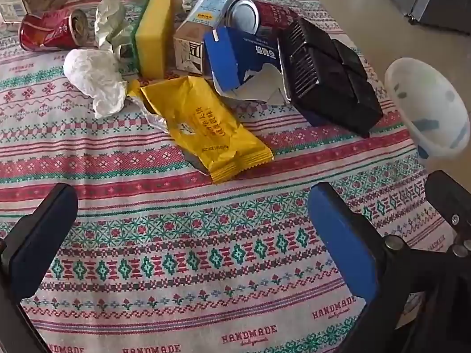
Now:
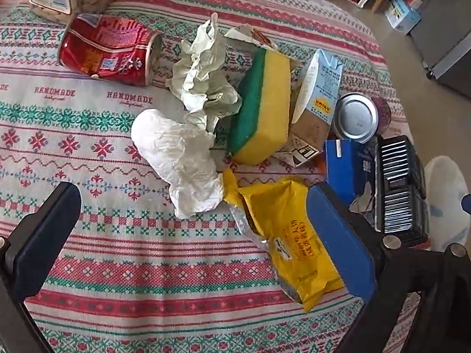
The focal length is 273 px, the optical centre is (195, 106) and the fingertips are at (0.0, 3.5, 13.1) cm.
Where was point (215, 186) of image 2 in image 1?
[119, 87]
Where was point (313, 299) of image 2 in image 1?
[224, 170]
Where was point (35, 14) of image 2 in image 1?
[9, 30]
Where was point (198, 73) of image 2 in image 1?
[100, 19]
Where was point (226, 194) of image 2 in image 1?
[128, 91]
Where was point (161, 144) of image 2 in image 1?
[76, 65]
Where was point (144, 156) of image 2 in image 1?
[72, 82]
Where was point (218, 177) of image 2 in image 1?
[122, 81]
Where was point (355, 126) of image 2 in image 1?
[246, 26]
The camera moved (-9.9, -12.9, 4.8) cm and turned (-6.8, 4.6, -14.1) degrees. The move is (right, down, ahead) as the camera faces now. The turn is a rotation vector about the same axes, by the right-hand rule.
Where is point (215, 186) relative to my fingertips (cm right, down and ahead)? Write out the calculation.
Same point in image 1: (119, 87)
Lens distortion: small
Corrected for the turn = (119, 87) rotated by (6.8, -4.6, 14.1) degrees = (105, 32)
Parallax in y = 32 − 186 = -154 px
Pixels from centre = 32 − 106 = -74 px
Depth = (focal length × move down − pixels from centre × move ahead) / parallax = (273 × (-12.9) − (-74) × 4.8) / (-154) = (-3521.7 − (-355.2)) / (-154) = -3166.5 / (-154) = 20.6 cm
Right of the camera ≈ 1.5 cm
Down from the camera ≈ 6.2 cm
Offset = (right, down, depth) − fingertips = (1.5, 6.2, 20.6) − (0.0, 3.5, 13.1) = (1.5, 2.7, 7.5) cm
Between the fingers? no
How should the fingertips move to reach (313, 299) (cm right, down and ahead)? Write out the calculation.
Same point in image 1: (224, 170)
Lens distortion: too large to triangulate
Depth ≈ 16.4 cm
Right of the camera ≈ 9.5 cm
Down from the camera ≈ 15.6 cm
Offset = (right, down, depth) − fingertips = (9.5, 15.6, 16.4) − (0.0, 3.5, 13.1) = (9.5, 12.1, 3.3) cm
Between the fingers? no
